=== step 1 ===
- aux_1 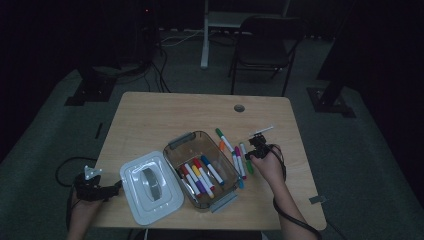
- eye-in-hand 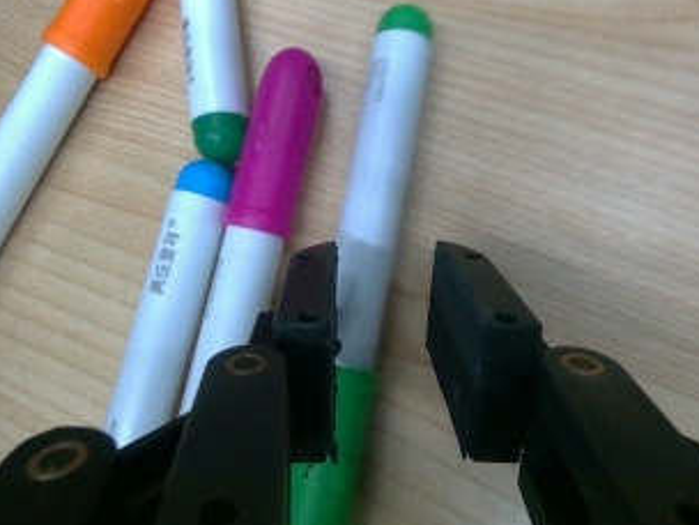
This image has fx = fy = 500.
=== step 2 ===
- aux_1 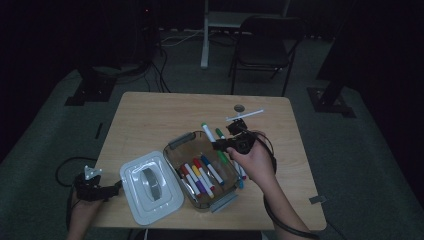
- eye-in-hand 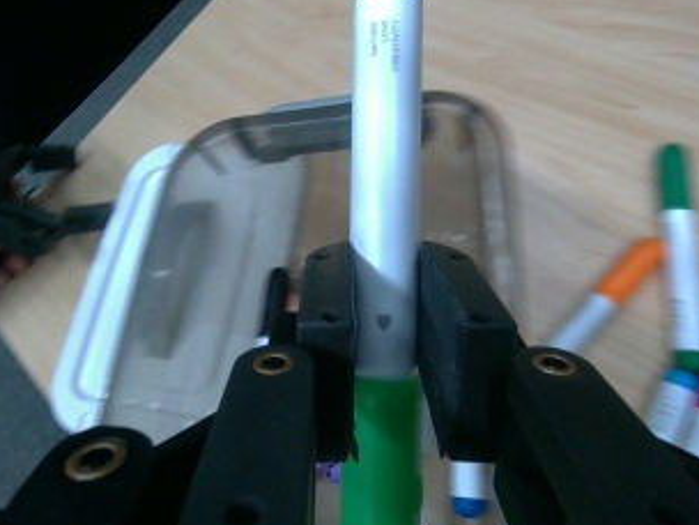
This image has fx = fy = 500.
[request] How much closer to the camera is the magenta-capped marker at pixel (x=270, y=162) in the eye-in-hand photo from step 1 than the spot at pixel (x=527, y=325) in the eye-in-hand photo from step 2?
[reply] 177mm
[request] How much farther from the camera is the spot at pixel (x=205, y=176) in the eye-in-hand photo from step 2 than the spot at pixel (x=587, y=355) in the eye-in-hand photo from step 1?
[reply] 187mm
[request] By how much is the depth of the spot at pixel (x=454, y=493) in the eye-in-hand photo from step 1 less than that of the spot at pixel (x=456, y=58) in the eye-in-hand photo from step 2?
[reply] 270mm
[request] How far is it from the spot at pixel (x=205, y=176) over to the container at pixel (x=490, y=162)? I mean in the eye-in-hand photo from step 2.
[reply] About 144mm
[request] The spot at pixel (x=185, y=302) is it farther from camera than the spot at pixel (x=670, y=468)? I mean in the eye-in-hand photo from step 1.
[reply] Yes
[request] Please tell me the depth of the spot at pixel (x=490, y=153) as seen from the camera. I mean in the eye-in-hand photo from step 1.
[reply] About 129mm
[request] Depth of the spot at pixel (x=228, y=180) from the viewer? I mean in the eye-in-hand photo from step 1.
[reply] About 123mm
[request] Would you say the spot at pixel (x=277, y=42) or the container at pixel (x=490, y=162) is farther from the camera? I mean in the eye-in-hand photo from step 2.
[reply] The spot at pixel (x=277, y=42)
